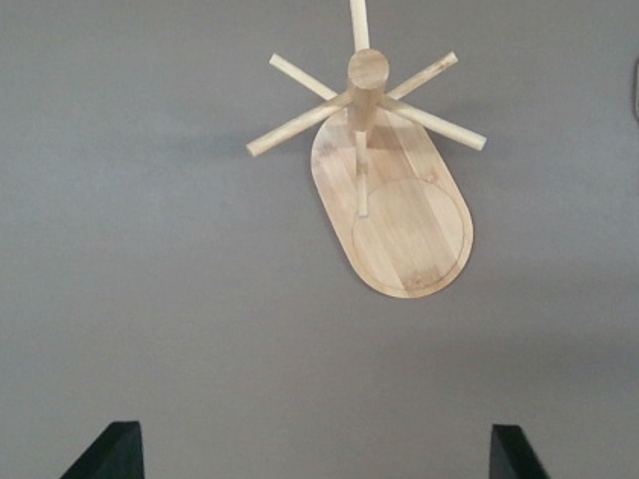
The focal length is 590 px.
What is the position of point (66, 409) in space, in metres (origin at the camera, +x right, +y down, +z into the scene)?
(-0.274, 0.185, 0.654)

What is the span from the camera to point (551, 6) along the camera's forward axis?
0.619 meters

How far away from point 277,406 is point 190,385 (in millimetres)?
97

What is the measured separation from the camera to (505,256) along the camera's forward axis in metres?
0.630

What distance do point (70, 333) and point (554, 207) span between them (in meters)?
0.541

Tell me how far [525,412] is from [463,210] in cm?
23.3

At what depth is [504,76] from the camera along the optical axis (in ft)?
2.046

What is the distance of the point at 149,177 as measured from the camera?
0.641 meters

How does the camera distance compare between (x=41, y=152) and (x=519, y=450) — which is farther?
(x=41, y=152)

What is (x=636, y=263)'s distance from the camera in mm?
625

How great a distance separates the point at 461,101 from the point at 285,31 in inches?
8.00

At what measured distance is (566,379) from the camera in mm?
632

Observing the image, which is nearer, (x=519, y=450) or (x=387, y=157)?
(x=519, y=450)

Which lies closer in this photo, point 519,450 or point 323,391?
point 519,450

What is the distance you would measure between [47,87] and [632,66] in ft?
2.066

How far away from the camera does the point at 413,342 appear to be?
0.637 meters

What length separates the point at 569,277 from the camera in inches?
24.74

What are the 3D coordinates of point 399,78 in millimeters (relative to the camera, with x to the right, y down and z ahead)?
(86, -173, 628)

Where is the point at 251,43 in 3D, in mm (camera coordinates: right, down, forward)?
(-71, -209, 632)

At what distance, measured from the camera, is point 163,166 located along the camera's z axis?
64.0cm

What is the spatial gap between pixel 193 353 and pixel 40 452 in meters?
0.201
